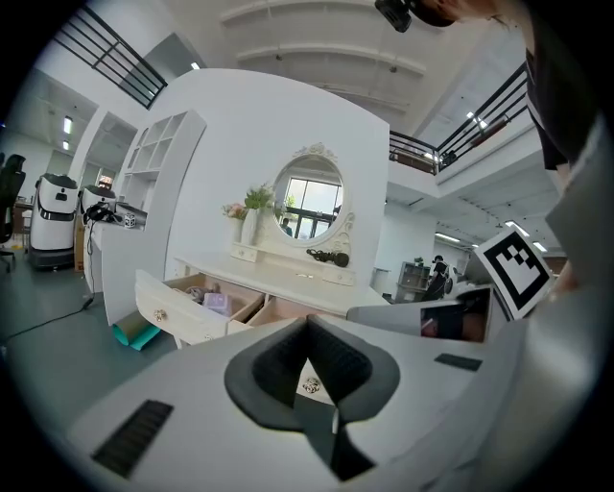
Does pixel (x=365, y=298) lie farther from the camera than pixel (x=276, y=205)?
No

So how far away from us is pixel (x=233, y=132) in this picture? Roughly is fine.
The depth is 99cm.

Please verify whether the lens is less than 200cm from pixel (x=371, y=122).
Yes

